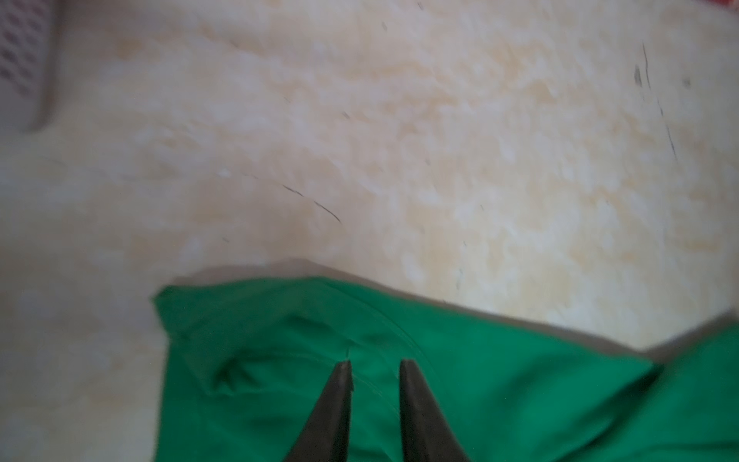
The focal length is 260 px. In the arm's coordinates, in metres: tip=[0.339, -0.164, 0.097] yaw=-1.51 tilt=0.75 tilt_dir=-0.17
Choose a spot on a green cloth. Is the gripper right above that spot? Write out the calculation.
Green cloth: at (537, 400)
Going straight down, the gripper lands at: (345, 344)
Offset right in the image ≈ 0.137 m
Offset up in the image ≈ -0.038 m
Image right, in the arm's axes = (cos(yaw), sin(yaw)) = (cos(-1.51), sin(-1.51)) = (0.061, -0.998)
Image up, in the arm's axes = (-sin(yaw), cos(yaw)) = (0.998, 0.061)
Move = offset right · image right + offset up · image up = 0.137 · (0.061, -0.998) + (-0.038) · (0.998, 0.061) = (-0.030, -0.139) m
New position = tip + move = (0.339, -0.164) + (-0.030, -0.139) = (0.309, -0.303) m
Distance to move = √((-0.030)² + (-0.139)²) = 0.142 m
Lined up (within 0.02 m)? 0.142 ≥ 0.02, so no
